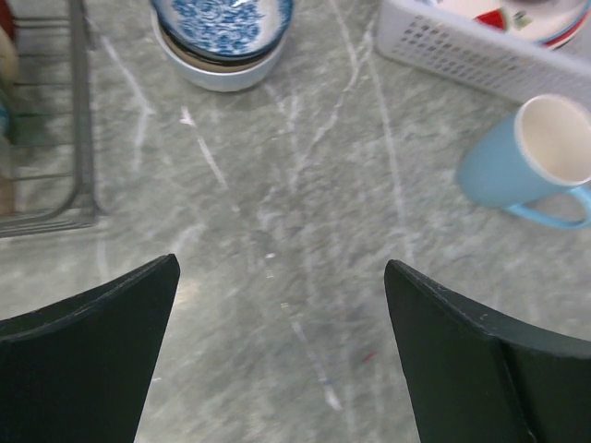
Is the fingertip distance to the cream bowl @ (220, 82) shorter than 32 cm? Write 1 for yes and 0 for no. Answer: 1
How much more forward travel do the fingers need to be level with the blue-patterned bowl @ (223, 29)? Answer: 27.3 cm forward.
How much reach is still needed along the approach axis to get level with the top plate @ (534, 20)? Answer: I'd say 32.0 cm.
can u tell if the blue-patterned bowl @ (223, 29) is left or right of gripper Answer: For the blue-patterned bowl @ (223, 29), it's left.
Is it a move to the right to line the TCP up with the top plate @ (534, 20)? Write 1 for yes and 0 for no. Answer: 1
